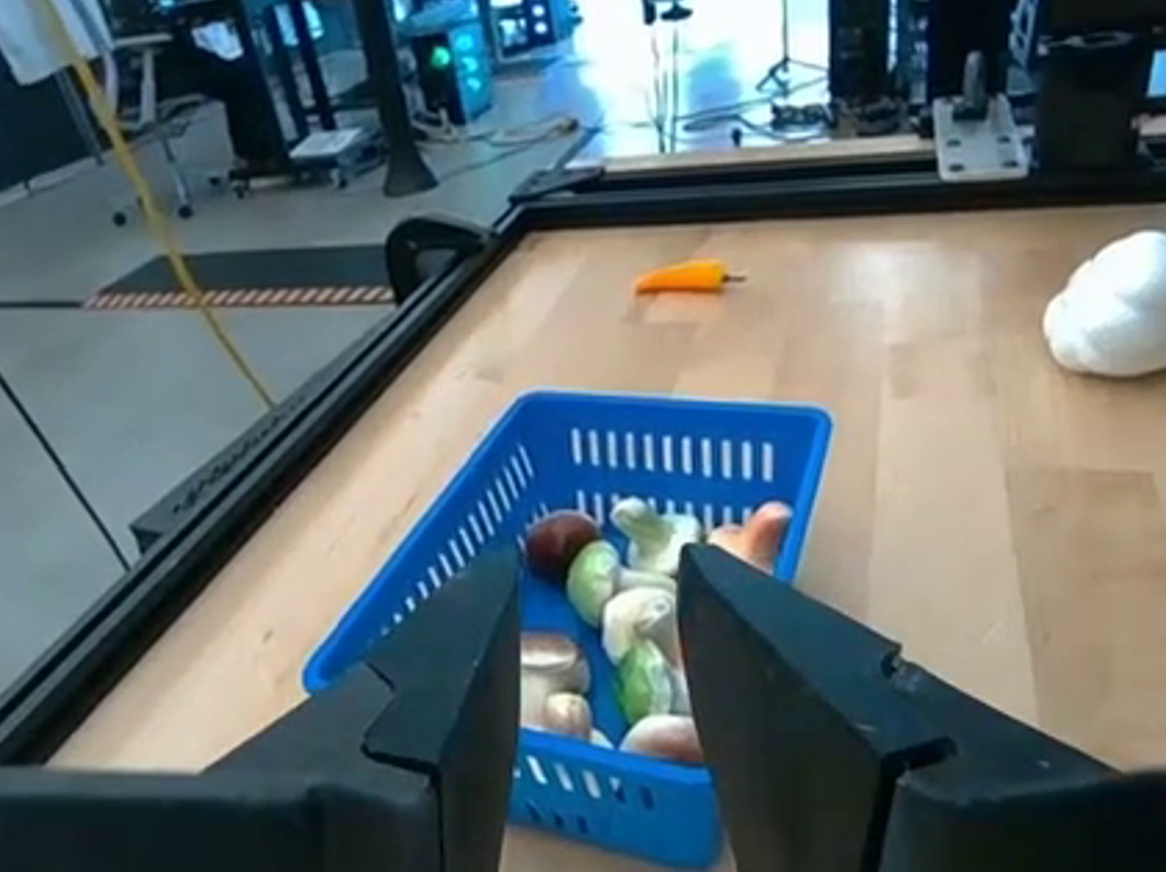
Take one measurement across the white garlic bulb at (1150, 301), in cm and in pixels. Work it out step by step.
True size ≈ 5.6 cm
Endpoints: (1149, 233), (1152, 372)
Size in the image = √((1152 − 1149)² + (372 − 233)²) = 139 px
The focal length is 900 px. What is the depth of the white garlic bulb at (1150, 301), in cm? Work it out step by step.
Depth = focal length × true size / size in the image = 900 × 5.6 / 139 = 36.3 cm
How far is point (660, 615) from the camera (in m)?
0.264
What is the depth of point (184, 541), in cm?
37.2
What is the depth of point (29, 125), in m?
5.045
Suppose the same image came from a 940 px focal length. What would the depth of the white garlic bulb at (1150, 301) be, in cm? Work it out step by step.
Depth = focal length × true size / size in the image = 940 × 5.6 / 139 = 37.9 cm
